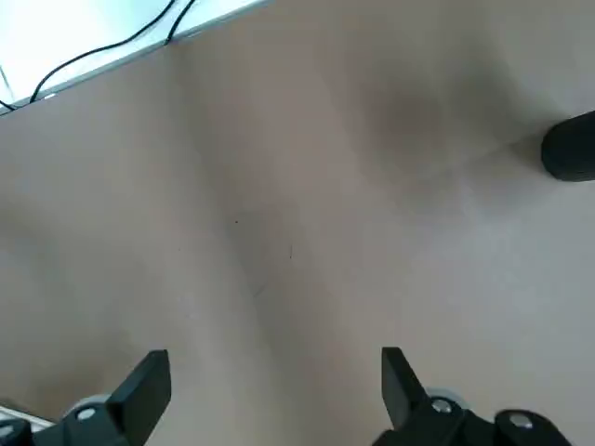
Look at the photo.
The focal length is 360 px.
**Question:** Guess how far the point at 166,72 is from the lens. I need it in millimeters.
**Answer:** 573 millimeters

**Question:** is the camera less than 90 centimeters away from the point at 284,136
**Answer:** yes

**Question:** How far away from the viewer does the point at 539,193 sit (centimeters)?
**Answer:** 55.3 centimeters

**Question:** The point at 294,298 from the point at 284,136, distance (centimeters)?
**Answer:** 25.9 centimeters

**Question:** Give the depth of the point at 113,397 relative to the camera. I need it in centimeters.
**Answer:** 10.6 centimeters

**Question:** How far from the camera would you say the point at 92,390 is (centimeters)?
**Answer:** 59.7 centimeters

